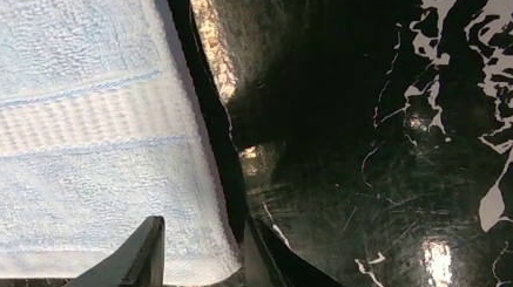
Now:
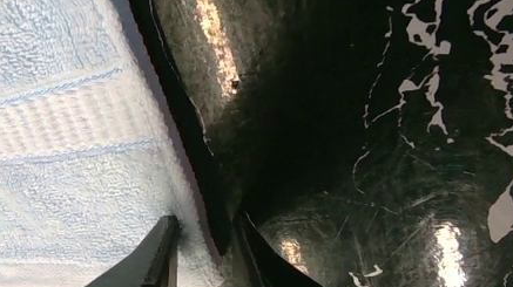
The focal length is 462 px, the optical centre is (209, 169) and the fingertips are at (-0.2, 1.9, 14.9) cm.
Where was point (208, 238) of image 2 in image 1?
[227, 228]
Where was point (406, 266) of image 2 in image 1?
[407, 253]
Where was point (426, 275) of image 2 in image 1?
[424, 262]
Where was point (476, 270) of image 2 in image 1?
[468, 256]
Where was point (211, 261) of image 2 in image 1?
[230, 249]
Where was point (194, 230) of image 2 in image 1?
[214, 221]
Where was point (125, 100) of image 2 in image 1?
[162, 99]
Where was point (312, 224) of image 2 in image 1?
[324, 214]
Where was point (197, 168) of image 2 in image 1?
[221, 162]
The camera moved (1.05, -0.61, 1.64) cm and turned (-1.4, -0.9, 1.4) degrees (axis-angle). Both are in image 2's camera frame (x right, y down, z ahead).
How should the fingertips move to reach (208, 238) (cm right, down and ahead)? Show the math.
Same point in image 1: (227, 228)
Lens distortion: small
Corrected for the turn = (227, 228) rotated by (1.4, 0.9, -1.4) degrees = (236, 216)
Parallax in x = 236 - 208 = 28 px
Pixels from centre = 236 - 209 = 27 px
Depth = (focal length * move right - pixels from centre * move ahead) / parallax = (462 * 1.05 - 27 * 1.64) / 28 = (485.1 - 44.28) / 28 = 440.82 / 28 = 15.7 cm
Right of the camera = (x - centre x) * depth / focal length = (208 - 209) * 15.7 / 462 = 0.0 cm
Down from the camera = (y - centre y) * depth / focal length = (238 - 169) * 15.7 / 462 = 2.3 cm
Offset = (right, down, depth) - fingertips = (0.0, 2.3, 15.7) - (-0.2, 1.9, 14.9) = (0.2, 0.4, 0.8) cm
Would closing now pinch that exact spot? yes
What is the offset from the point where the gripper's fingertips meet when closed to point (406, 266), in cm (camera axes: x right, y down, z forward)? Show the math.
Same point in image 1: (407, 253)
Lens distortion: small
Corrected for the turn = (407, 253) rotated by (1.4, 0.9, -1.4) degrees = (417, 237)
Parallax in y = 237 - 266 = -29 px
Pixels from centre = 237 - 169 = 68 px
Depth = (focal length * move down - pixels from centre * move ahead) / parallax = (462 * (-0.61) - 68 * 1.64) / (-29) = (-281.82 - 111.52) / (-29) = -393.34 / (-29) = 13.6 cm
Right of the camera = (x - centre x) * depth / focal length = (406 - 209) * 13.6 / 462 = 5.8 cm
Down from the camera = (y - centre y) * depth / focal length = (266 - 169) * 13.6 / 462 = 2.9 cm
Offset = (right, down, depth) - fingertips = (5.8, 2.9, 13.6) - (-0.2, 1.9, 14.9) = (6.0, 1.0, -1.3) cm
Would closing now pinch that exact spot? no
